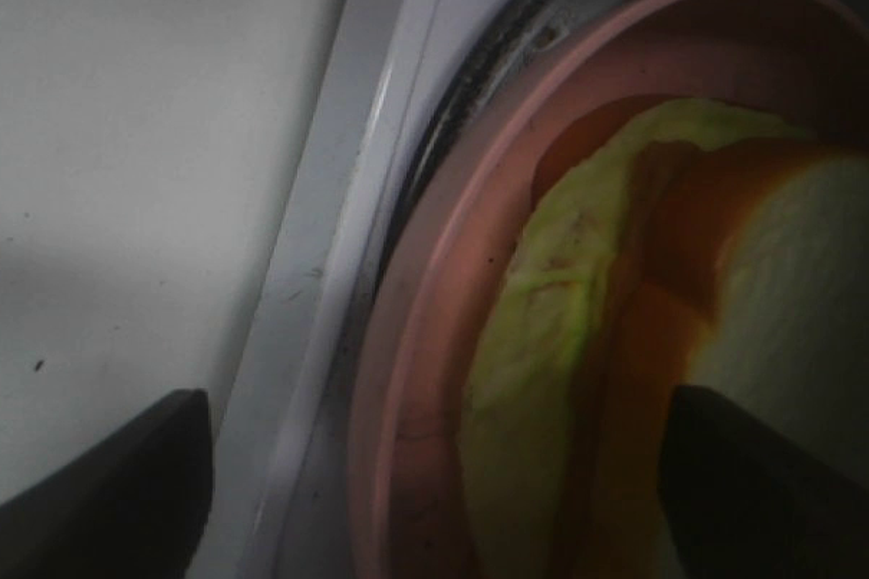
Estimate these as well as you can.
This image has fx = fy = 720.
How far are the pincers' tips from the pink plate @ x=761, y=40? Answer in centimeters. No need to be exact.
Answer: About 14 cm from the pink plate @ x=761, y=40.
